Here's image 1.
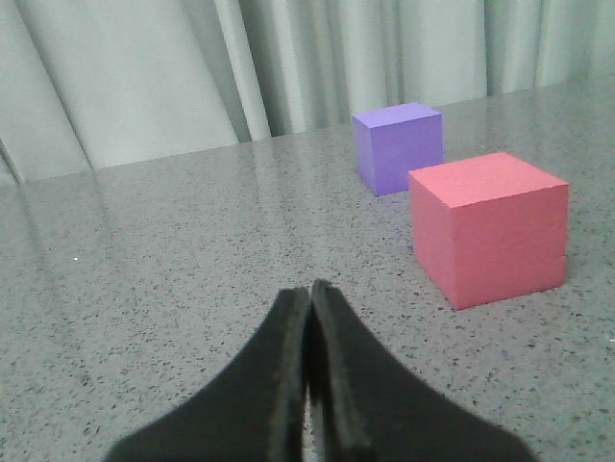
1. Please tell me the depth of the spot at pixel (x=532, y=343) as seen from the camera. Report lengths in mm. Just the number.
214
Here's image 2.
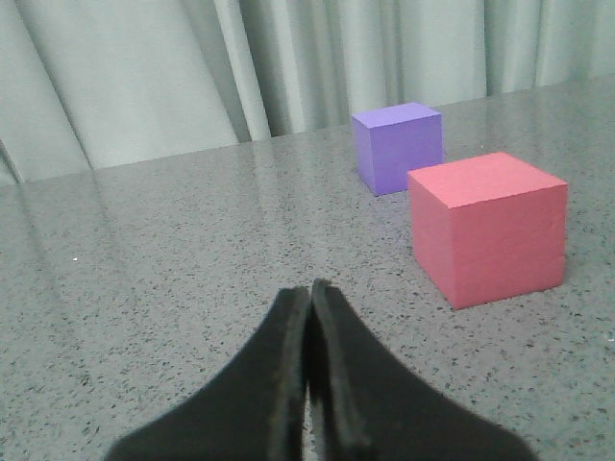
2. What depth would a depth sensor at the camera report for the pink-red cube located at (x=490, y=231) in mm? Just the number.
229
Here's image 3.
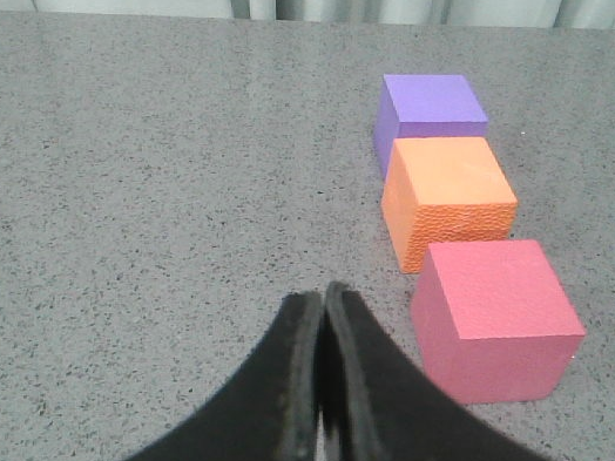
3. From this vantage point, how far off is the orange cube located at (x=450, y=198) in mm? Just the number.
319
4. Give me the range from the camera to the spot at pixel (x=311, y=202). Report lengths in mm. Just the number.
399
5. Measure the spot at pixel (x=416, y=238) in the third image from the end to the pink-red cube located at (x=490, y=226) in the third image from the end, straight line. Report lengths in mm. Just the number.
62
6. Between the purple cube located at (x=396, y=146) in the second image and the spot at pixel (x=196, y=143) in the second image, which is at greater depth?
spot at pixel (x=196, y=143) in the second image
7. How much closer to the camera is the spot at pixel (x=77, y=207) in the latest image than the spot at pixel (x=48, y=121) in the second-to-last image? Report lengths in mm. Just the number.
204
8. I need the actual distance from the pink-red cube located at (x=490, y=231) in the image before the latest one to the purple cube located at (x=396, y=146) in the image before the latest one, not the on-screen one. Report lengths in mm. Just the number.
166
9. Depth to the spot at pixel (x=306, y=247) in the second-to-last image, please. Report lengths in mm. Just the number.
333
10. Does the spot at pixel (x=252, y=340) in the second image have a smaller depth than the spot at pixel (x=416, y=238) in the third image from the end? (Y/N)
Y
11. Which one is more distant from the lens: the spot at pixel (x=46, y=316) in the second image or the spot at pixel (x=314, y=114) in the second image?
spot at pixel (x=314, y=114) in the second image
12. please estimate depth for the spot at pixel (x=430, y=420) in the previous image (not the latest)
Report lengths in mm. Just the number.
61
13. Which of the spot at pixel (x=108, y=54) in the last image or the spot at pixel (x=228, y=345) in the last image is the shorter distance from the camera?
spot at pixel (x=228, y=345) in the last image
